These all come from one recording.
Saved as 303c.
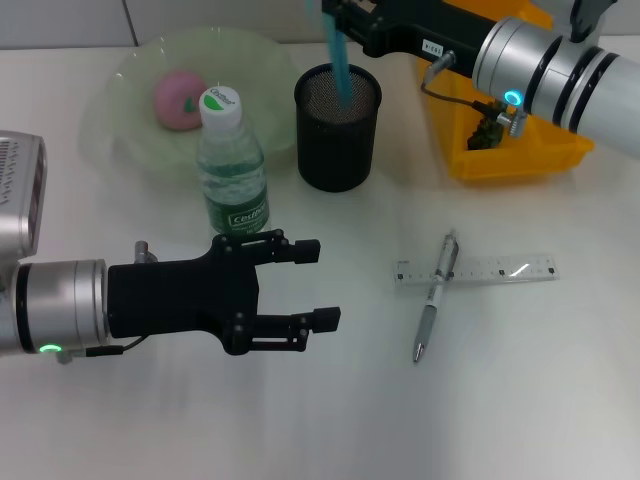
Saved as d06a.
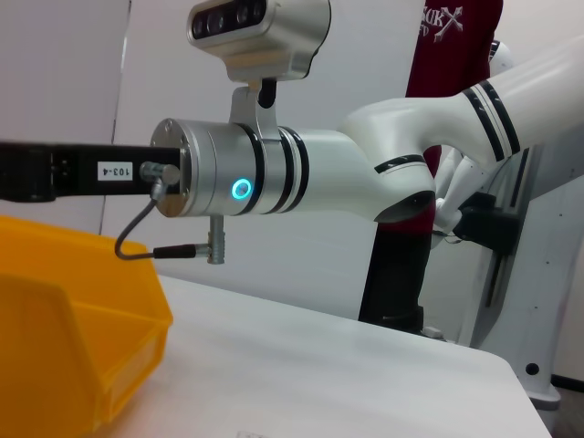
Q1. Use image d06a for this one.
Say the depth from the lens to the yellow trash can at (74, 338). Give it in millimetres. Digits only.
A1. 348

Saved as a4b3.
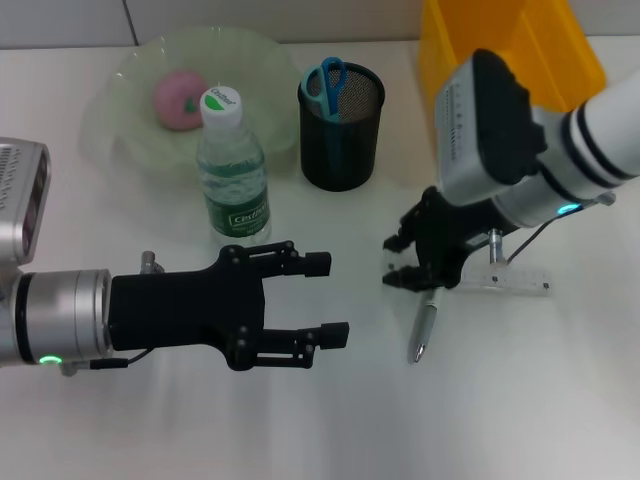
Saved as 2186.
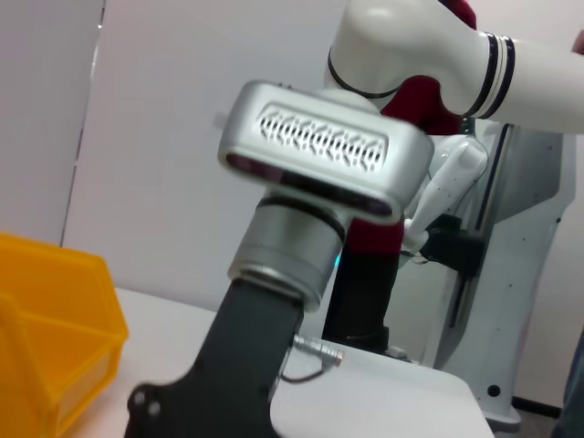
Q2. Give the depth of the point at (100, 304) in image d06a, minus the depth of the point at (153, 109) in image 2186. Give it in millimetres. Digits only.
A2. -315

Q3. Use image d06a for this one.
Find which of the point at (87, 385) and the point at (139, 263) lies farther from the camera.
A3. point at (139, 263)

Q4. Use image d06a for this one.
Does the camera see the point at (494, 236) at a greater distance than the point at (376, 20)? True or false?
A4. True

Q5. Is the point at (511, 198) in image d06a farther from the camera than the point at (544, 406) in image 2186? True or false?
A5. False

